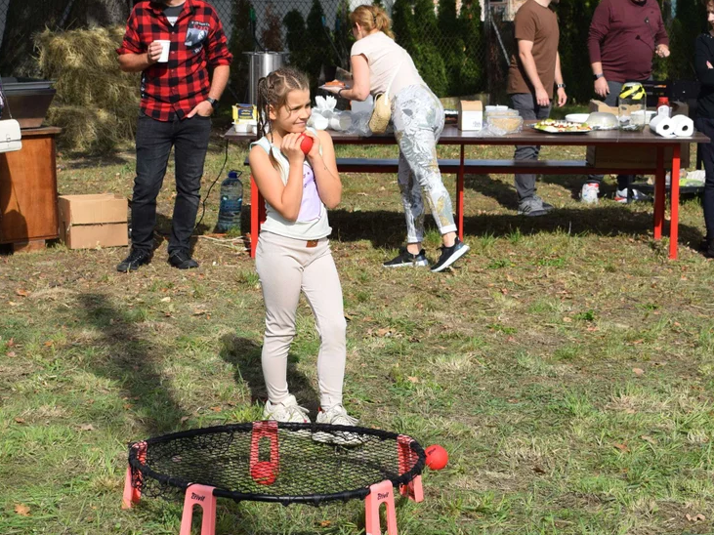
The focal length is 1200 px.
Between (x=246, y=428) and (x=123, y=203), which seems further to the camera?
(x=123, y=203)

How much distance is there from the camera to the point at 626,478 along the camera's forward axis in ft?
15.6

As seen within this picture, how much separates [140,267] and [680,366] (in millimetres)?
3884

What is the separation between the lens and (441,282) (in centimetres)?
798

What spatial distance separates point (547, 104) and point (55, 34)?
24.1ft

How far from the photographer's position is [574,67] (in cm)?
2027

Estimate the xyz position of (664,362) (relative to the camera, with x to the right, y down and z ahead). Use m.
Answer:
(1.58, 0.49, 6.28)

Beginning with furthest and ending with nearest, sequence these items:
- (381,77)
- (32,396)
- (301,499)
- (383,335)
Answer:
1. (381,77)
2. (383,335)
3. (32,396)
4. (301,499)

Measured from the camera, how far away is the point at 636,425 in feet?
17.5

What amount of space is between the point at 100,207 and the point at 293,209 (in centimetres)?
468

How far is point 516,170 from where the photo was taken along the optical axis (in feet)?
29.8

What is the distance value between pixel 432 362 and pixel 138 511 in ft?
7.43

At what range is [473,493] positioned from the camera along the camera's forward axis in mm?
4582

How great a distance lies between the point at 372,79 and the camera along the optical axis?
320 inches

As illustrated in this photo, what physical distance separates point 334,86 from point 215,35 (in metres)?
0.88

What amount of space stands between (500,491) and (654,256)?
4447 mm

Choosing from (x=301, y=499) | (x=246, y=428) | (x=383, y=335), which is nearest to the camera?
(x=301, y=499)

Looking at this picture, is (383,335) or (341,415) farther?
(383,335)

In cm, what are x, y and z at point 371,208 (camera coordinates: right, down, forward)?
(13, -52, 1057)

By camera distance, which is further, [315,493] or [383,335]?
[383,335]

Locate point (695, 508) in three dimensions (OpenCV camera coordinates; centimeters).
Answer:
(124, 88, 447)

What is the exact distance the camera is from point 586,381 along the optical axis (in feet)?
19.6

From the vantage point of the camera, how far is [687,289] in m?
7.78
